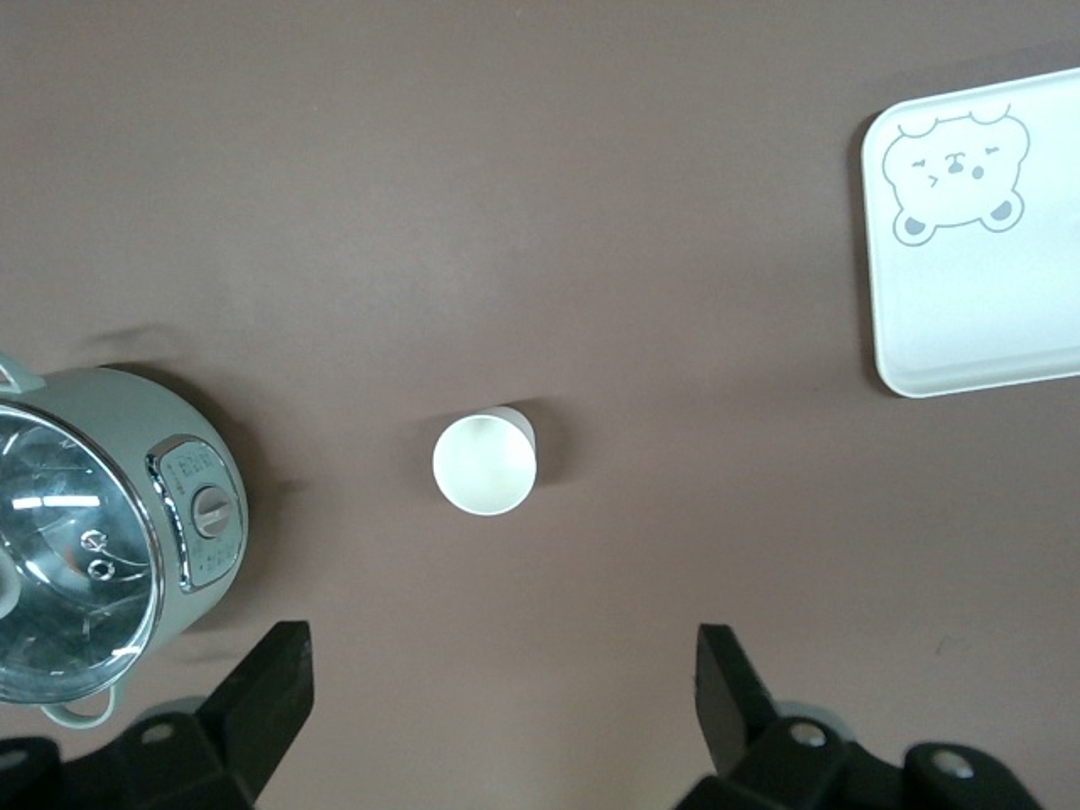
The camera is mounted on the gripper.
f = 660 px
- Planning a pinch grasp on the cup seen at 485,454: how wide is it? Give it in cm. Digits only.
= 7.7
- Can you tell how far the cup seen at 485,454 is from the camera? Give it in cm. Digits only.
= 47.9
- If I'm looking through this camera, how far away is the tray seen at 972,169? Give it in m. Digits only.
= 0.484
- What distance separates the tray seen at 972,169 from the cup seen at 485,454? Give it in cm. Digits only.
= 42.1
